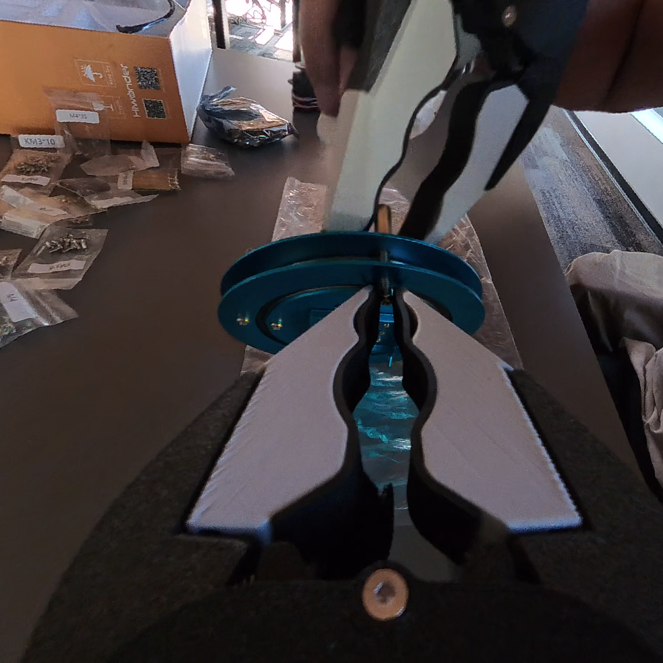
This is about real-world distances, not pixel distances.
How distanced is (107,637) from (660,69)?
447 mm

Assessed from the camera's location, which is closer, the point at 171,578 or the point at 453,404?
the point at 171,578

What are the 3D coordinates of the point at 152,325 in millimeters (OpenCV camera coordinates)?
(-103, -4, 263)

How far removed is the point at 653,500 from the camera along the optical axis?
2.35 inches

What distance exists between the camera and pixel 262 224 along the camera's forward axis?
34.4 cm

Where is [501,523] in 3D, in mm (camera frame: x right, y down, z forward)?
(27, 30, 60)

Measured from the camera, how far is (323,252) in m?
0.146

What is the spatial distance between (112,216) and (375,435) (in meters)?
0.261

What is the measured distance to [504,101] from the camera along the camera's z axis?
0.160 meters

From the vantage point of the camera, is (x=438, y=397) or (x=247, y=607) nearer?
(x=247, y=607)

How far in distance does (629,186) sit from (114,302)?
2.813 metres

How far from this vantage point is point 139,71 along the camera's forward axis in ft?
1.221

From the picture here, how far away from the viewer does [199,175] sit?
38.5 cm

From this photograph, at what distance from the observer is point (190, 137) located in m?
0.425

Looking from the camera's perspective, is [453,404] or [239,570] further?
[453,404]

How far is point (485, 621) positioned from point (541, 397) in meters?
0.049

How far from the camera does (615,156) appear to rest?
235.8cm
